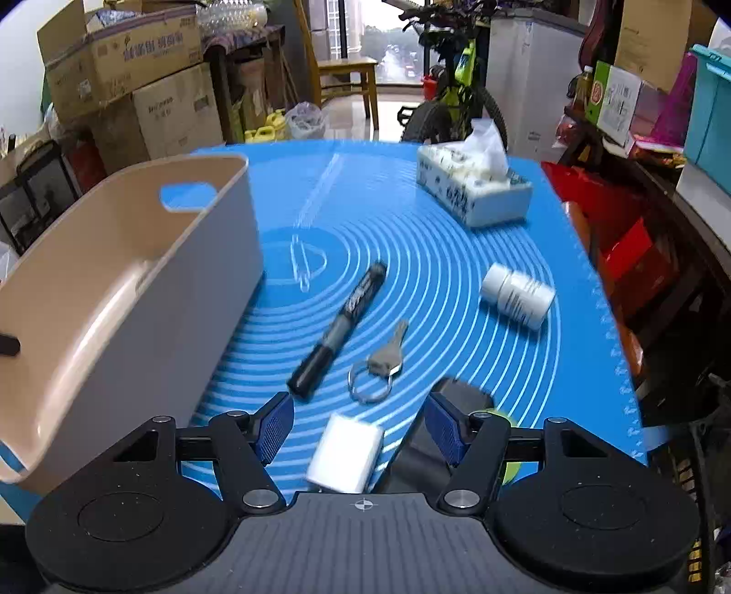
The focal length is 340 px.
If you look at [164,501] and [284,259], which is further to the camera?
[284,259]

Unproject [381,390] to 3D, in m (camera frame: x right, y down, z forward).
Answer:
(0.012, 0.049, 0.241)

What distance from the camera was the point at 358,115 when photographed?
6.701 feet

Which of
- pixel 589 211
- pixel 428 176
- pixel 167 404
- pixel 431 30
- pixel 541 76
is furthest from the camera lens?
pixel 541 76

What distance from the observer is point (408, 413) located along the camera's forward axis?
0.750 feet

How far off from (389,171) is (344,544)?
1.592ft

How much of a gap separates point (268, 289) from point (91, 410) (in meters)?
0.21

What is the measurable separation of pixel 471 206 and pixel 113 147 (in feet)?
3.46

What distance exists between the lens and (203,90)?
0.88 m

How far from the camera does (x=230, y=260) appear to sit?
240mm

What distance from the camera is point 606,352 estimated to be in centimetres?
25.0

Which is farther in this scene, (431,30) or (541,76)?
(541,76)

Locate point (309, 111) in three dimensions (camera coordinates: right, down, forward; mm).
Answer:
(-291, -1111, 1548)

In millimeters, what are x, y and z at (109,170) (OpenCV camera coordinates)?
(-837, -498, 809)

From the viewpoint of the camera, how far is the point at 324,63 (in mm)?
1549

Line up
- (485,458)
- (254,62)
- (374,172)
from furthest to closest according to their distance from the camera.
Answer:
(254,62) > (374,172) > (485,458)

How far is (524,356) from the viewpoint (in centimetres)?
25.4

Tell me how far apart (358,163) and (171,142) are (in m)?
0.75

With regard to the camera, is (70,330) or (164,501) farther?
(70,330)

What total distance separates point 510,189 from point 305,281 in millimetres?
243

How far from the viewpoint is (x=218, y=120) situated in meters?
1.03

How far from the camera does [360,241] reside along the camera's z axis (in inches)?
13.85

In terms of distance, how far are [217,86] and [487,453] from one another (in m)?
1.38
